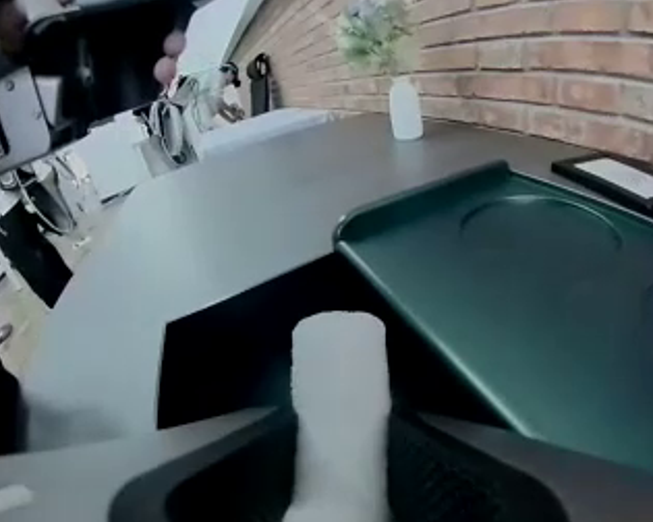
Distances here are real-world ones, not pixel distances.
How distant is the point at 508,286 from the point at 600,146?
460 millimetres

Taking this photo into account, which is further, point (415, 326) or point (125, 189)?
point (125, 189)

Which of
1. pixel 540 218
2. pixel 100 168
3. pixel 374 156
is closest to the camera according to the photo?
pixel 540 218

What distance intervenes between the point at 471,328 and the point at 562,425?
1.77 inches

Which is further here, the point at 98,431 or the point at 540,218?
the point at 98,431

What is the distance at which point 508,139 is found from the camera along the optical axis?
0.48m

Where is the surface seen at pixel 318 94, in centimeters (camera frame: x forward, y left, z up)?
(135.2, 4.6, 77.9)

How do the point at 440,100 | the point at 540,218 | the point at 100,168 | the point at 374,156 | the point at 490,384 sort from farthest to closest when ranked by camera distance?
the point at 100,168 > the point at 440,100 > the point at 374,156 > the point at 540,218 > the point at 490,384

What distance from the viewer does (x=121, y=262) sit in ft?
1.34

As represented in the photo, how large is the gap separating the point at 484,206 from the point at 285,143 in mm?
741

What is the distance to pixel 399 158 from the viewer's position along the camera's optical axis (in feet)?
1.64

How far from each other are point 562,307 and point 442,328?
48 millimetres

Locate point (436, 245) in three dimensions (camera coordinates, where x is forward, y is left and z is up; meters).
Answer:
(0.153, -0.056, 0.008)

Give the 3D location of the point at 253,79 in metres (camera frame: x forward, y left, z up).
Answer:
(2.037, 0.535, 1.300)

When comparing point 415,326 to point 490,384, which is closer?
point 490,384

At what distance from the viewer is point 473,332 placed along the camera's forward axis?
4.05 inches

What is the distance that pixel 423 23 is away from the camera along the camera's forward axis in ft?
1.94

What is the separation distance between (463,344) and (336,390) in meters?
0.05

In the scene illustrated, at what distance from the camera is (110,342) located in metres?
0.26

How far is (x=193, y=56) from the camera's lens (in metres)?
3.29

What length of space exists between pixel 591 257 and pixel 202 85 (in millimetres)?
2970

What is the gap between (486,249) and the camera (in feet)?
0.46

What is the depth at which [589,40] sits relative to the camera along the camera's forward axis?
11.84 inches
